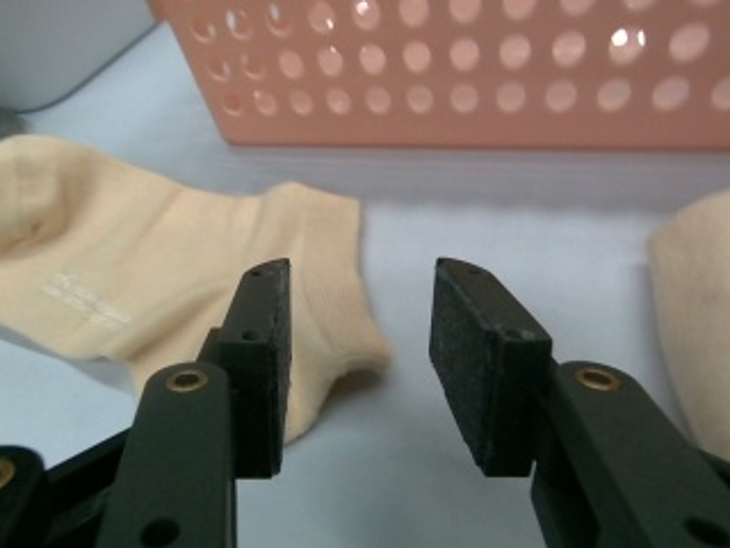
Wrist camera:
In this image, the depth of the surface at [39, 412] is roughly 13.5 centimeters.
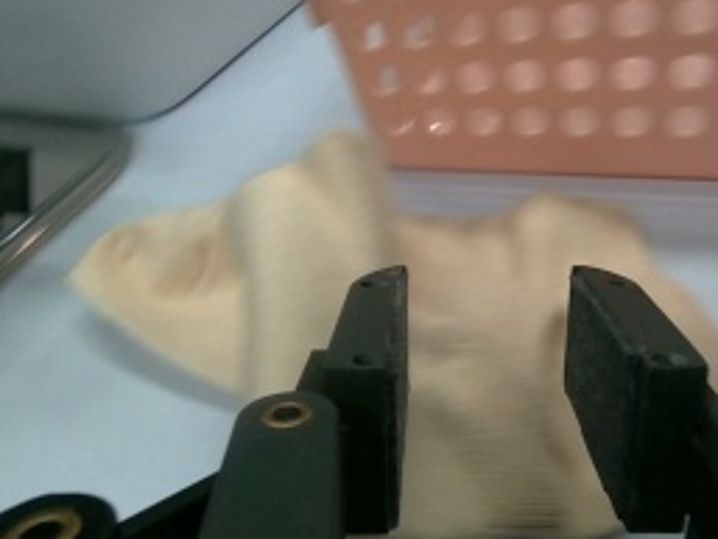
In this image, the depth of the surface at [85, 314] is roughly 21.3 centimeters.
